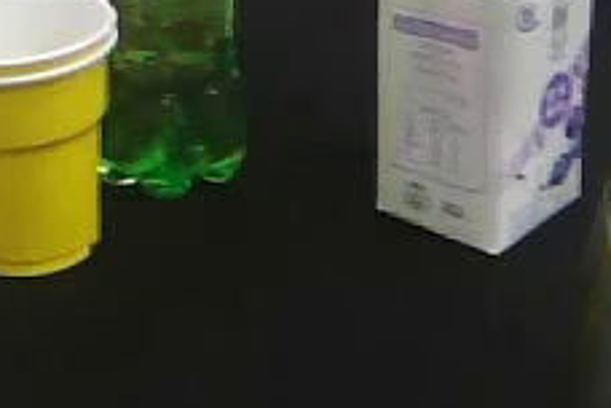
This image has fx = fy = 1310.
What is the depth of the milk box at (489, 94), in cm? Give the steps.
Real size ≈ 6.8 cm
Edge pixels: (378, 90), (584, 99)
Size in the image = √((584 − 378)² + (99 − 90)²) = 206 px
Distance = focal length × real size / size in the image = 1310 × 6.8 / 206 = 43.2 cm
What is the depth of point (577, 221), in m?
0.45
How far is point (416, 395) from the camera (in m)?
0.38
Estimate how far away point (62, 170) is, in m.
0.44
